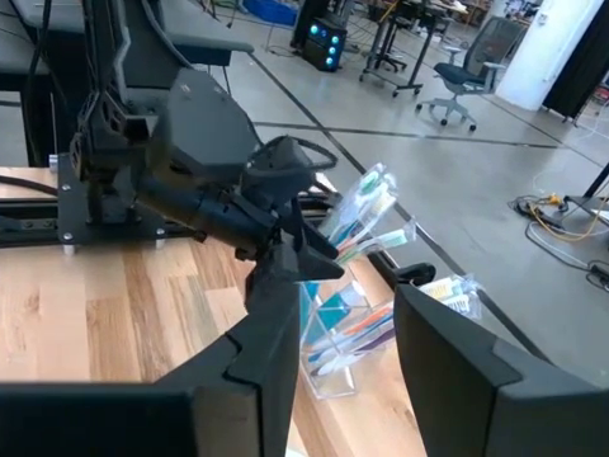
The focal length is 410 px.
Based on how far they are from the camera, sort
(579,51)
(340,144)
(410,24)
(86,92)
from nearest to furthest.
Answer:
(86,92)
(340,144)
(410,24)
(579,51)

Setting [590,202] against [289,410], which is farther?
[590,202]

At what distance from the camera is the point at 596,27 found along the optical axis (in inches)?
204.96

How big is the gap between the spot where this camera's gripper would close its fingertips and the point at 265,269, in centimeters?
22.1

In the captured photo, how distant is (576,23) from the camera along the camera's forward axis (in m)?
5.120

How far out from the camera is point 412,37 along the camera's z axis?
241.03 inches

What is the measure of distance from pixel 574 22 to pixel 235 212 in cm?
643.0

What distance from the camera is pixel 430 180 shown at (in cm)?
321.8

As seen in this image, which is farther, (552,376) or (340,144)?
(340,144)

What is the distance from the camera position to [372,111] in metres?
4.176

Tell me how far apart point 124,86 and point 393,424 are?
0.411 m

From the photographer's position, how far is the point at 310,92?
162.61 inches

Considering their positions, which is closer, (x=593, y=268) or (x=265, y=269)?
(x=265, y=269)

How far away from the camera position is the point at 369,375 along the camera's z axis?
1.560ft

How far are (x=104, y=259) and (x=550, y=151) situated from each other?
536.1 centimetres

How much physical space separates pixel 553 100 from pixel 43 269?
22.273 feet

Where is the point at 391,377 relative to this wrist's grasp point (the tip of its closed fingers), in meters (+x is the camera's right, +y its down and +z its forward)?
(0.090, 0.156, 0.373)

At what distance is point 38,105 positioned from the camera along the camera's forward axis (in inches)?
31.37

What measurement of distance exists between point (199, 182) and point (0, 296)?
0.302m

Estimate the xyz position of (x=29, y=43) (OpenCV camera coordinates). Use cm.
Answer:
(-53.8, -36.2, 80.7)

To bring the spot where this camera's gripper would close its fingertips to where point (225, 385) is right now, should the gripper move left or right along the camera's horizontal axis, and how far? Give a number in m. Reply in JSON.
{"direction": "left", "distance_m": 0.022}

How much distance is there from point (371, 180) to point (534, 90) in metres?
6.258

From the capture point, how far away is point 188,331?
18.04 inches

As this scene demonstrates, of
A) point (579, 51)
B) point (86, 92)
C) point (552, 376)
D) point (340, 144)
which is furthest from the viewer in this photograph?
point (579, 51)

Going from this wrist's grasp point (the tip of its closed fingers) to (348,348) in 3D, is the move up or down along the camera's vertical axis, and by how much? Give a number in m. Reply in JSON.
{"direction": "down", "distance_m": 0.104}

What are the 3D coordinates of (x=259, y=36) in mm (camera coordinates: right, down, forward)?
(-579, -2462, 5279)

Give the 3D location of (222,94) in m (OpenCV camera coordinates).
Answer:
(-0.058, -0.095, 0.293)
